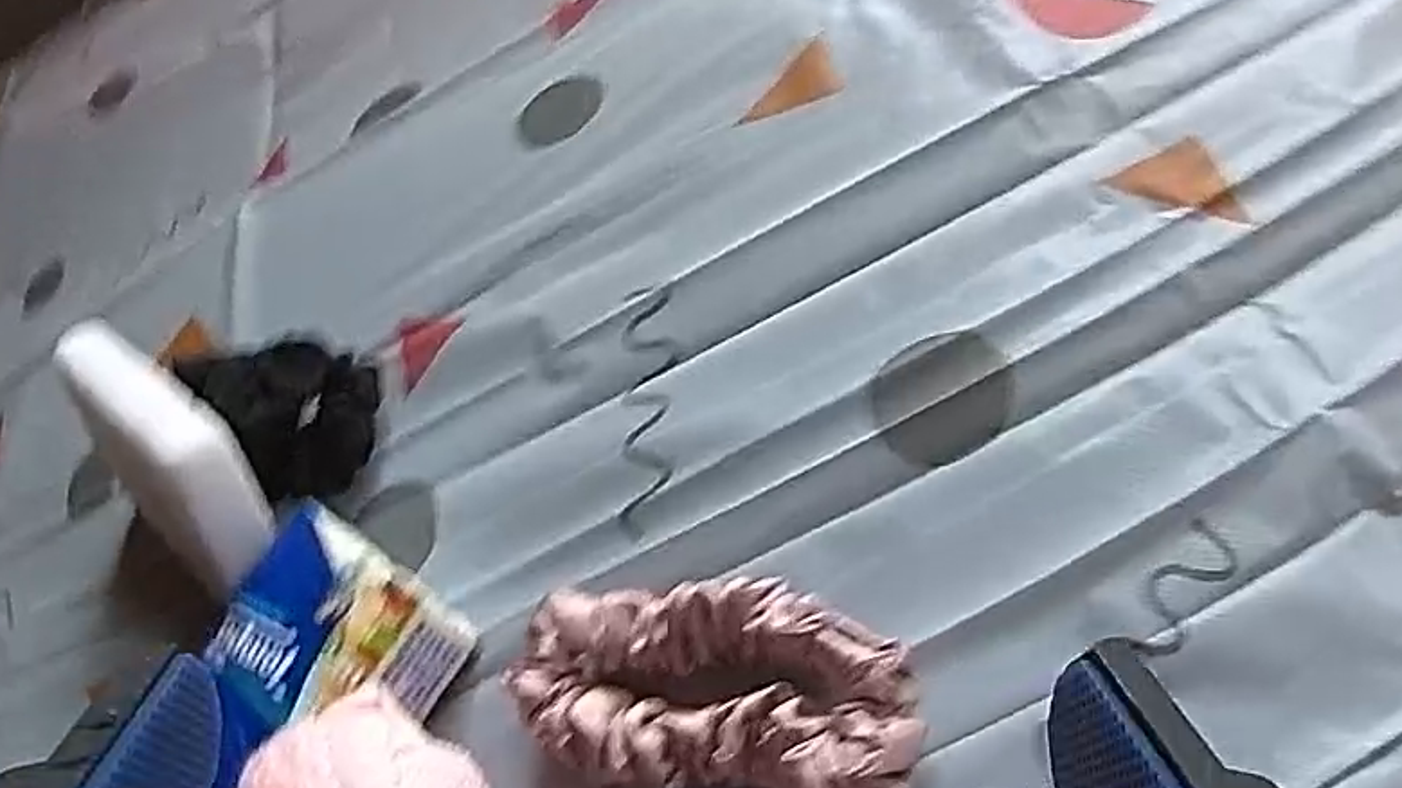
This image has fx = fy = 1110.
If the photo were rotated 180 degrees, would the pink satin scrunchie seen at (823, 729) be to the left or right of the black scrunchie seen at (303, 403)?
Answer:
Left
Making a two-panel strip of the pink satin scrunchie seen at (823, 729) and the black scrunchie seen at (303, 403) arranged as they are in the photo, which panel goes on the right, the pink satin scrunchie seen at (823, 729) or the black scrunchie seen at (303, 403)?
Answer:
The pink satin scrunchie
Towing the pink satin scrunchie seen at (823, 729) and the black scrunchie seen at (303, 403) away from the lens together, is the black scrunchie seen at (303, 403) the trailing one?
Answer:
No
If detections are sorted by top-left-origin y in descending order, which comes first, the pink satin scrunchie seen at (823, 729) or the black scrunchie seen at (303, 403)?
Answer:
The pink satin scrunchie
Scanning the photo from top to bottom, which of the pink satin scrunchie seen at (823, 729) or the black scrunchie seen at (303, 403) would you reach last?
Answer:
The pink satin scrunchie
